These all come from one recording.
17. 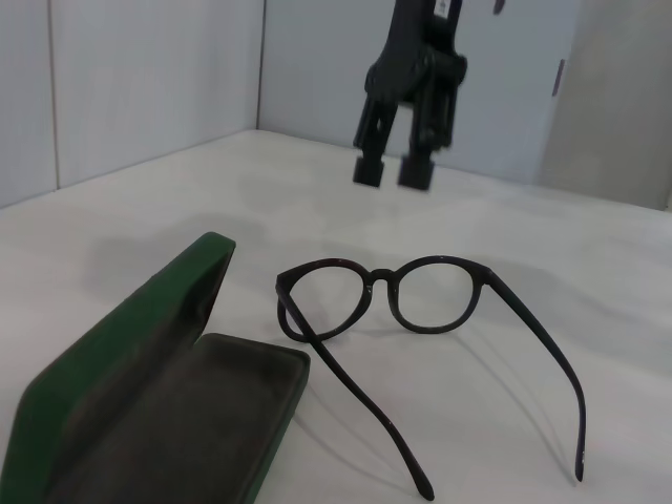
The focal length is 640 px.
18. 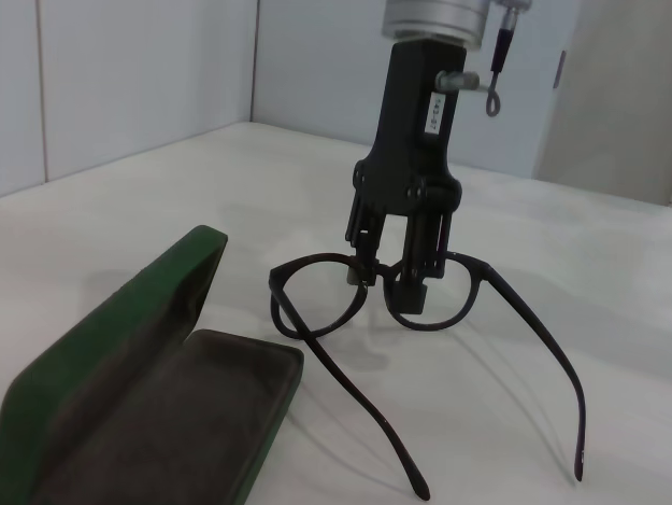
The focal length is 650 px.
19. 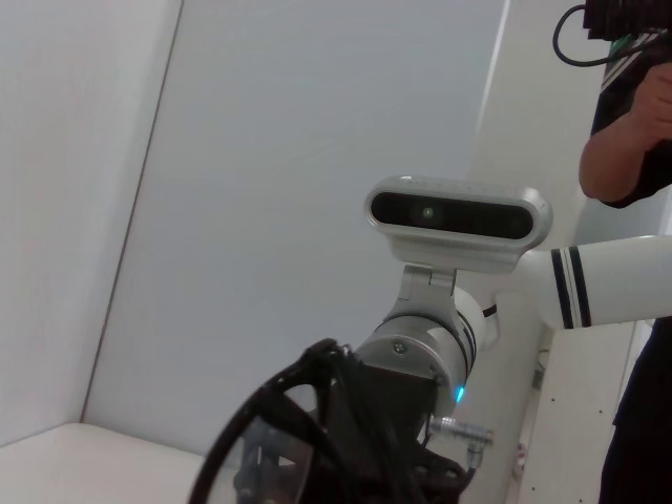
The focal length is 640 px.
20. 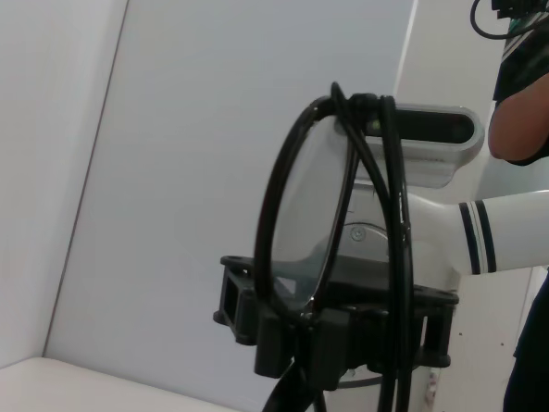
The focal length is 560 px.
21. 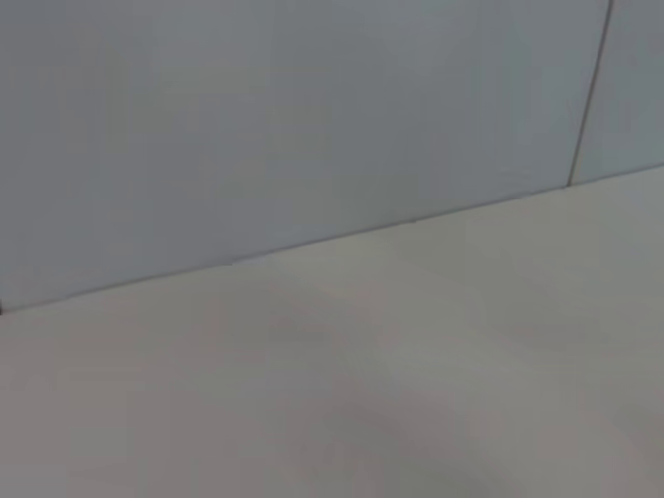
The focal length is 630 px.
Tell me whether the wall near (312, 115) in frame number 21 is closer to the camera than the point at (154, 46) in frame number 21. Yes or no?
No
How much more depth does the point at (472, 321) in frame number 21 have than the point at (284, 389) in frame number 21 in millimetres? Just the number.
45
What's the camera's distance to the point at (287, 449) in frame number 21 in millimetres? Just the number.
239
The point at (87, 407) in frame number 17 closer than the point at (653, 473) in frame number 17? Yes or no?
Yes
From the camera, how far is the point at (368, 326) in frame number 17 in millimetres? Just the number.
423
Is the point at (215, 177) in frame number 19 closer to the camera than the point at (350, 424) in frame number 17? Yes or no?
No
